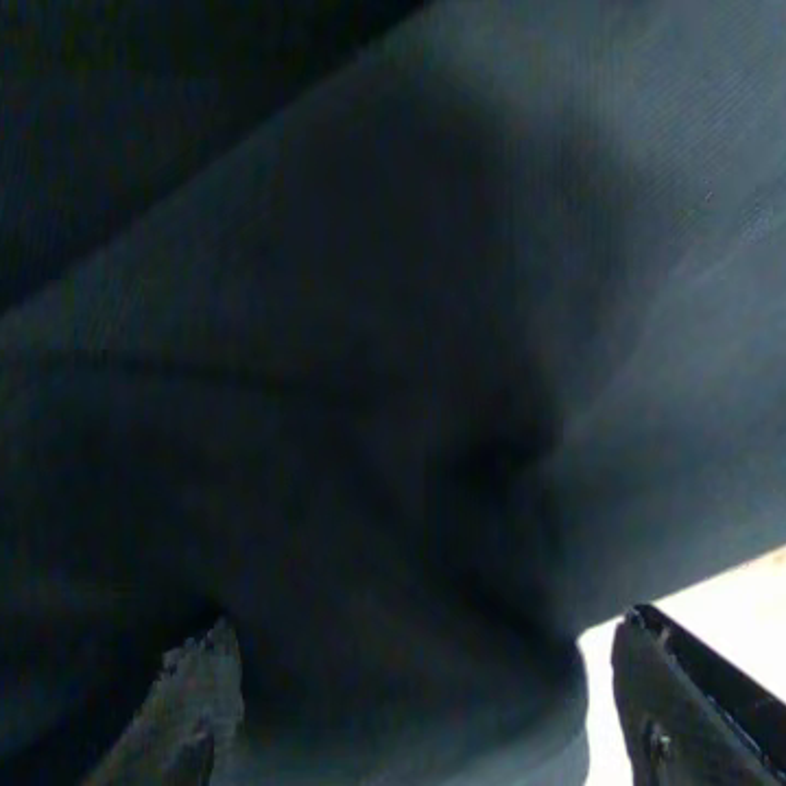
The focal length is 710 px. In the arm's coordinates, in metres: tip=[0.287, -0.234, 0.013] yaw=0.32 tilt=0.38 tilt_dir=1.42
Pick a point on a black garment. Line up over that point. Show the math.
Black garment: at (645, 269)
Spot straight below the gripper: (410, 614)
Error right in the picture ≈ 0.035 m
Error up in the picture ≈ 0.051 m
Picture right, in the arm's axes = (cos(yaw), sin(yaw)) = (cos(0.32), sin(0.32)) = (0.949, 0.315)
Picture up, in the arm's axes = (-sin(yaw), cos(yaw)) = (-0.315, 0.949)
Move = error right · picture right + error up · picture up = 0.035 · (0.949, 0.315) + 0.051 · (-0.315, 0.949) = (0.017, 0.059) m
New position = tip + move = (0.287, -0.234) + (0.017, 0.059) = (0.304, -0.175) m
Distance to move = √(0.017² + 0.059²) = 0.061 m
Lined up to begin with (within 0.02 m)? 0.061 ≥ 0.02, so no
